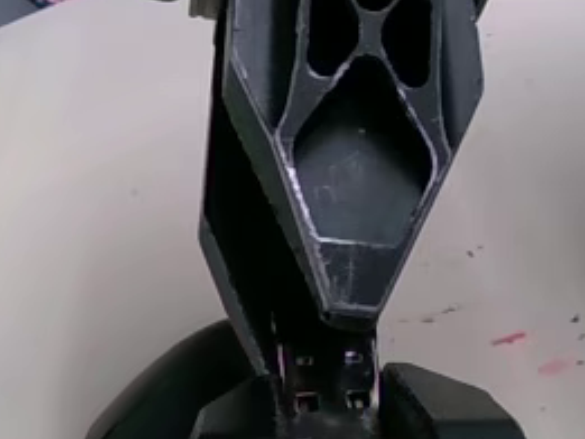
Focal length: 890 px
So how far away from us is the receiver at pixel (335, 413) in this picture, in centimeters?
9.5 cm.
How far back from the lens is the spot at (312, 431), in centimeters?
9.4 cm.
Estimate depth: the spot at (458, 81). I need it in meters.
0.104 m.
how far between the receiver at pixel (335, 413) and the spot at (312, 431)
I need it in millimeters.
3 mm.
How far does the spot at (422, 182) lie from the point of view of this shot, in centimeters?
10.1 cm.
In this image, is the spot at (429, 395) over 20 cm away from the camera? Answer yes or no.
No.
